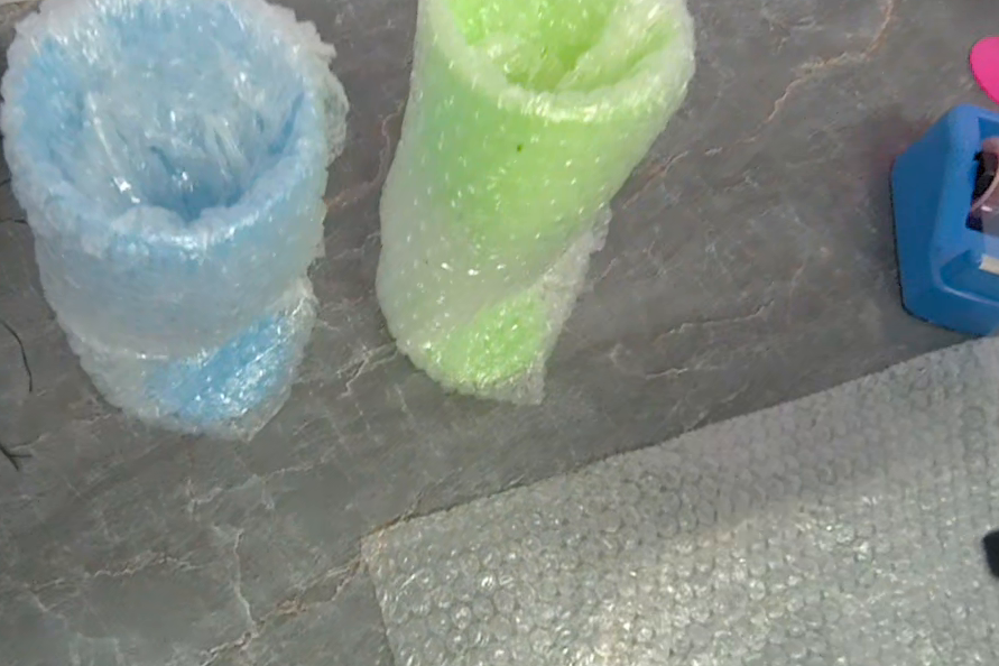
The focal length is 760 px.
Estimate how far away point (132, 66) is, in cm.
23.2
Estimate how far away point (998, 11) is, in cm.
55.8
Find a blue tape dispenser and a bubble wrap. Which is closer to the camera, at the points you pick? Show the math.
Blue tape dispenser: pixel (970, 169), depth ≈ 42.2 cm
Bubble wrap: pixel (552, 25), depth ≈ 27.8 cm
Depths: 27.8 < 42.2
Closer: bubble wrap
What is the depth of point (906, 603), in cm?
36.0
